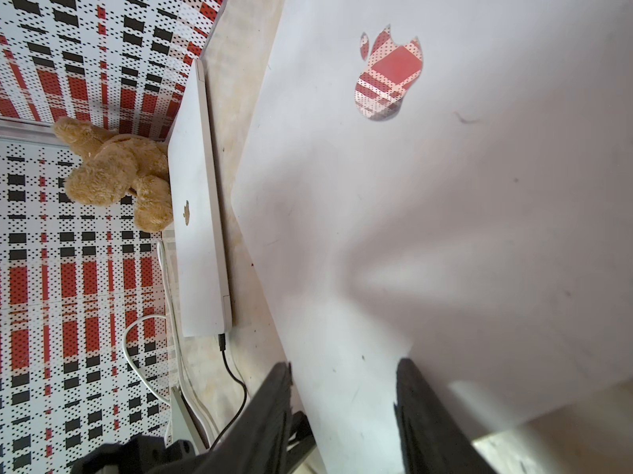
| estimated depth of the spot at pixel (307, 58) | 14.3 cm |
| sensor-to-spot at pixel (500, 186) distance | 6.9 cm |
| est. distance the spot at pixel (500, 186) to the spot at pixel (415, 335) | 5.4 cm |
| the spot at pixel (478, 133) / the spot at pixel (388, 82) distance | 4.3 cm |
